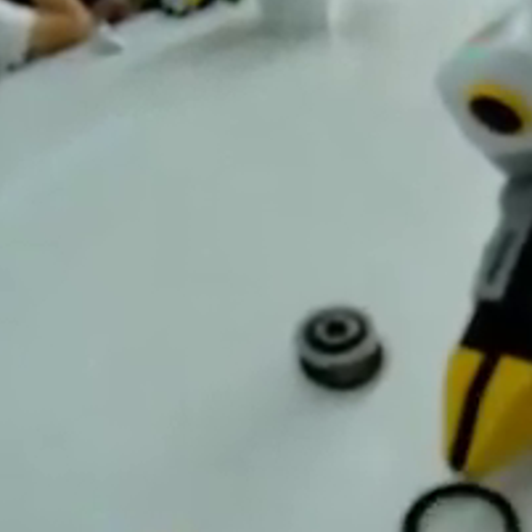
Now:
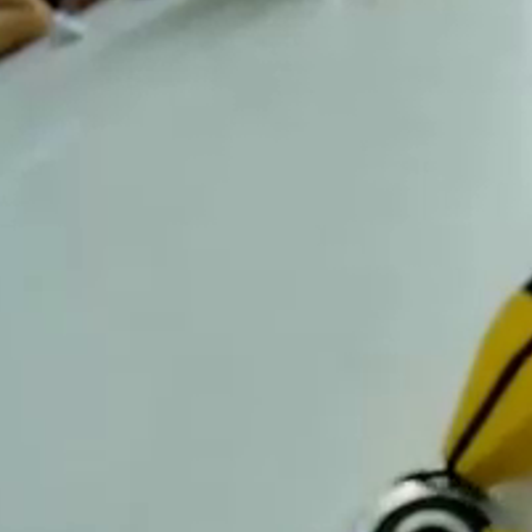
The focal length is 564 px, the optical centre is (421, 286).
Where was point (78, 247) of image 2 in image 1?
[142, 203]
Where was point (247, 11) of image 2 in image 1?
[264, 48]
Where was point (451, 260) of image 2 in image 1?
[381, 226]
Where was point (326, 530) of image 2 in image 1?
[290, 341]
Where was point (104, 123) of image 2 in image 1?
[152, 124]
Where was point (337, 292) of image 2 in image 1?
[312, 237]
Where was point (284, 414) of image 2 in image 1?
[275, 291]
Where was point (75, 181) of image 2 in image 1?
[134, 162]
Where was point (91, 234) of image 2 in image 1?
[151, 196]
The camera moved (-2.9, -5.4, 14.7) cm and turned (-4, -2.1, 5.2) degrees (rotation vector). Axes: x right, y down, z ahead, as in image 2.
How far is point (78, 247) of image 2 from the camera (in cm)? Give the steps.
Match in image 1: (142, 203)
Lens distortion: too large to triangulate
Estimated depth ≈ 26.2 cm
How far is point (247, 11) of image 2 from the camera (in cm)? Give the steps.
Match in image 1: (264, 48)
Lens distortion: too large to triangulate
Estimated depth ≈ 58.1 cm
